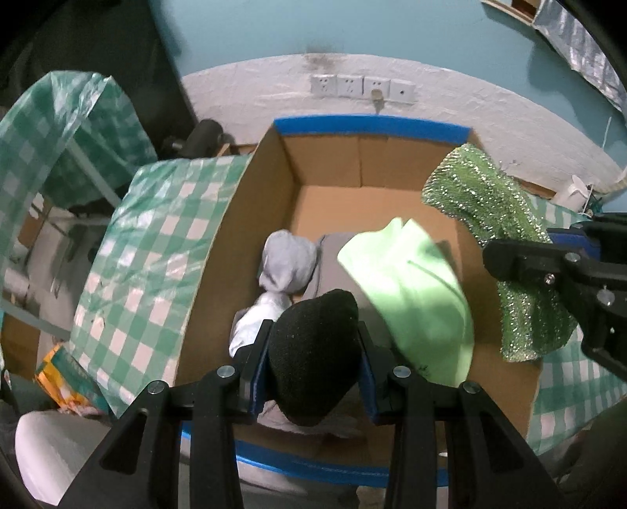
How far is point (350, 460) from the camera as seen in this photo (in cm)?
12.2

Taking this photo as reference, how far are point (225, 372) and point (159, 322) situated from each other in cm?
25.6

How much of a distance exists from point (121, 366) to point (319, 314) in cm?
31.7

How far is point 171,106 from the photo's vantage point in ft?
2.053

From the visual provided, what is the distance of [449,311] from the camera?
0.157 metres

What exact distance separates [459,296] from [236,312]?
18.2 centimetres

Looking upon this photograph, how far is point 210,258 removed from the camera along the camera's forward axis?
161 millimetres

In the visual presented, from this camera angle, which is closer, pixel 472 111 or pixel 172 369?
pixel 172 369

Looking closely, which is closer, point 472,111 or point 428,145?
point 428,145

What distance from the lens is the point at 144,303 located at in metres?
0.275

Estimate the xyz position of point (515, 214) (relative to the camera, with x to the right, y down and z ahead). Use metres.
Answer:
(0.084, -0.020, 0.071)

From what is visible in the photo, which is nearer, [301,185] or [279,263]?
[279,263]

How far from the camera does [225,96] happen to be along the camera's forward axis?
691 millimetres

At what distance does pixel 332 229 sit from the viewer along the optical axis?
0.288 meters

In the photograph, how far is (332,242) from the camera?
25.0 centimetres

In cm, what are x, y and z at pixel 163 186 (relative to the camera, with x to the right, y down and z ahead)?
(-26.7, -13.9, 35.6)

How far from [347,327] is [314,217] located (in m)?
0.220

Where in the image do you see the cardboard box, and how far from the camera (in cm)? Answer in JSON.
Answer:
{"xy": [337, 169], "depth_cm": 28.7}
